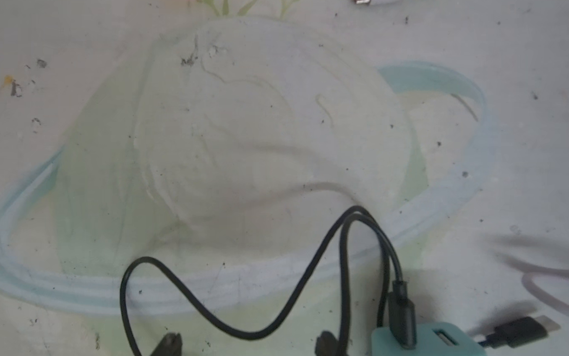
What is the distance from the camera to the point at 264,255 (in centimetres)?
14.6

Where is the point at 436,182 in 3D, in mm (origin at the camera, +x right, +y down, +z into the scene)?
(77, 3, 156)

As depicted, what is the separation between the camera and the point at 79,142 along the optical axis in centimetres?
14.2

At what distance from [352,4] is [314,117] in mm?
60

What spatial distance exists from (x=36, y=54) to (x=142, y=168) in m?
0.085

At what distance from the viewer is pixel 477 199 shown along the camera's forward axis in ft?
0.517

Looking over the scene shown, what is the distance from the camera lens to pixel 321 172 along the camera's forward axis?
152 millimetres

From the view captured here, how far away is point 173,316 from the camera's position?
140 millimetres

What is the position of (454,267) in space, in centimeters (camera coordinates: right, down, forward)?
(8.5, 4.3, 15.4)

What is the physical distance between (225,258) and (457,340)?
11.1 centimetres

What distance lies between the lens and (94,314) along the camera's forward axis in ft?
0.447

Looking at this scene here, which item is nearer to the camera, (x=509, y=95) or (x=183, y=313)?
(x=183, y=313)

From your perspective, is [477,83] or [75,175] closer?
[75,175]

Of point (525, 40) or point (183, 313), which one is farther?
point (525, 40)

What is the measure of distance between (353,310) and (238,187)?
84mm

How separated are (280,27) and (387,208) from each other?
0.345 feet

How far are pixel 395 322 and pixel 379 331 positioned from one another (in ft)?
0.042

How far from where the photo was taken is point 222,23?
6.00 inches

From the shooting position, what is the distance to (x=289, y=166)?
0.493 ft

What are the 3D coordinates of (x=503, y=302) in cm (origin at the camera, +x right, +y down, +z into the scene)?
(10.9, 5.9, 15.5)

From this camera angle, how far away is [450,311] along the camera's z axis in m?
0.153
